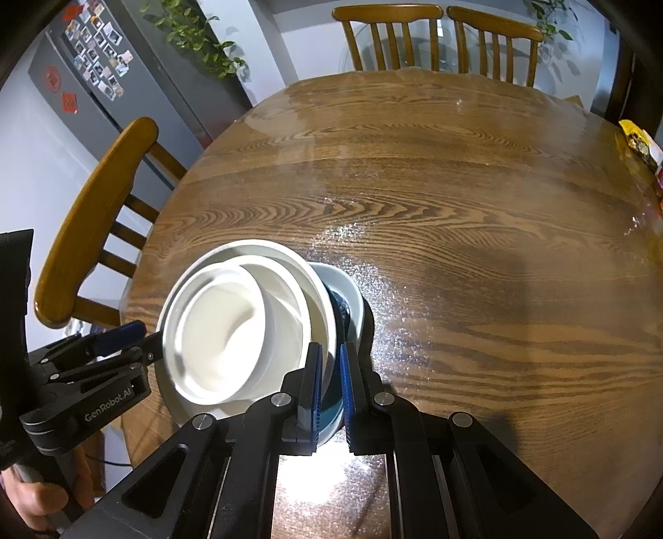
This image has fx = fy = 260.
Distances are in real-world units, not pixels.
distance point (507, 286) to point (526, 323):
3.7 cm
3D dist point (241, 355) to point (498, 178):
30.4 cm
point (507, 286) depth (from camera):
18.1 cm
